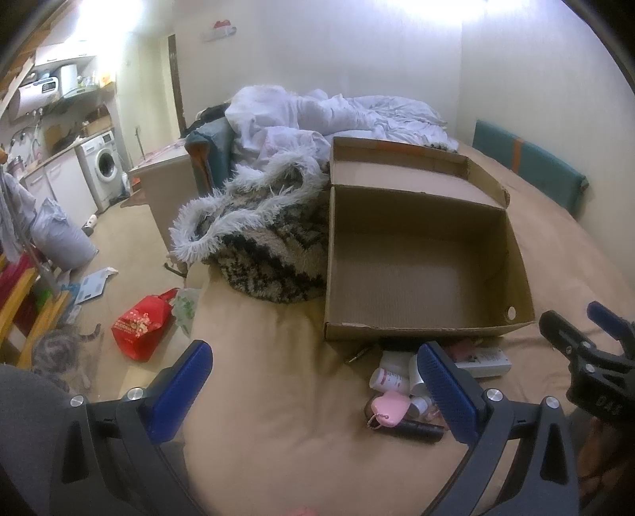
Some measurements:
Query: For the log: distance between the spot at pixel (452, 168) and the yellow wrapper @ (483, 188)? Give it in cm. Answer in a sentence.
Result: I don't see the yellow wrapper anywhere in the frame.
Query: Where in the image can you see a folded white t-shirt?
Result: I can't find the folded white t-shirt in this picture.
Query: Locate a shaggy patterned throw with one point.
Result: (270, 242)
